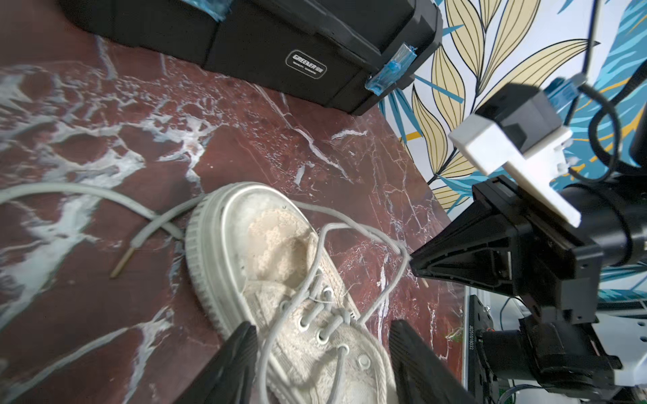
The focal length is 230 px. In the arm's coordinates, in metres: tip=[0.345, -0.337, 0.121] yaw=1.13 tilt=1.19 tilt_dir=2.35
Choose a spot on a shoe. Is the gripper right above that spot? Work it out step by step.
Shoe: pixel (254, 250)
Going straight down, the gripper lands at: (229, 344)
Gap right in the picture ≈ -0.011 m, ignoring height (the point only appears right of the landing spot because of the viewpoint)
Gap up in the picture ≈ 0.049 m
Picture right, in the arm's axes = (cos(yaw), sin(yaw)) = (cos(1.13), sin(1.13)) = (0.427, 0.904)
Picture up, in the arm's axes = (-sin(yaw), cos(yaw)) = (-0.904, 0.427)
Move = gap right × picture right + gap up × picture up = -0.011 × (0.427, 0.904) + 0.049 × (-0.904, 0.427) = (-0.049, 0.011) m
Goal = tip + move = (0.345, -0.337) + (-0.049, 0.011) = (0.296, -0.326) m
Length of the move = √((-0.049)² + 0.011²) = 0.050 m
Lined up (within 0.02 m)? 0.050 ≥ 0.02, so no
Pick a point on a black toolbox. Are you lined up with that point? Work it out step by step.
Black toolbox: pixel (308, 48)
Going straight down, the gripper lands at: (229, 344)
Gap right in the picture ≈ -0.002 m
Gap up in the picture ≈ 0.264 m
Picture right, in the arm's axes = (cos(yaw), sin(yaw)) = (cos(1.13), sin(1.13)) = (0.427, 0.904)
Picture up, in the arm's axes = (-sin(yaw), cos(yaw)) = (-0.904, 0.427)
Move = gap right × picture right + gap up × picture up = -0.002 × (0.427, 0.904) + 0.264 × (-0.904, 0.427) = (-0.240, 0.111) m
Goal = tip + move = (0.345, -0.337) + (-0.240, 0.111) = (0.105, -0.226) m
Length of the move = √((-0.240)² + 0.111²) = 0.264 m
Lined up (within 0.02 m)? 0.264 ≥ 0.02, so no
